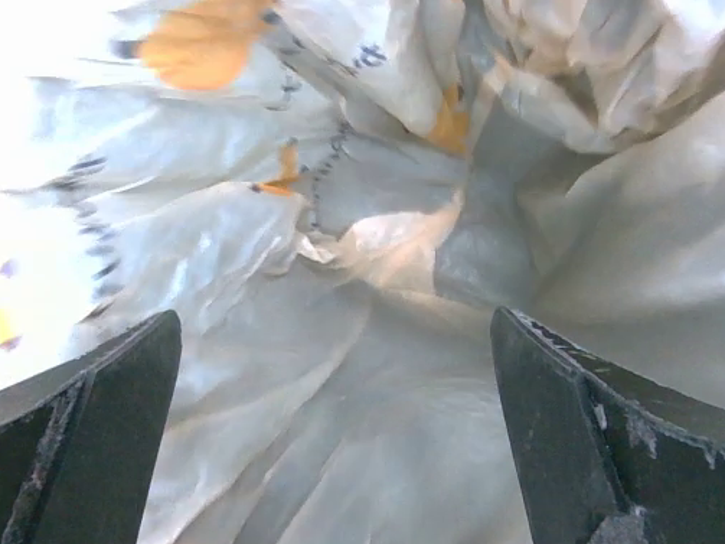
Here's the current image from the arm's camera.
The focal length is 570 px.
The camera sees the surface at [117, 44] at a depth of 152 millimetres.
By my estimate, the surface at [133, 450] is 114 millimetres from the camera.
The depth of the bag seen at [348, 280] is 349 millimetres.
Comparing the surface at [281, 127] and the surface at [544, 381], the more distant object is the surface at [281, 127].
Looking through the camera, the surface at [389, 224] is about 353 millimetres away.
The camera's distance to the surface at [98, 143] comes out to 165 millimetres.
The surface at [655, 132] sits 188 millimetres from the camera.
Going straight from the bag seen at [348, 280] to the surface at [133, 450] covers 240 millimetres.
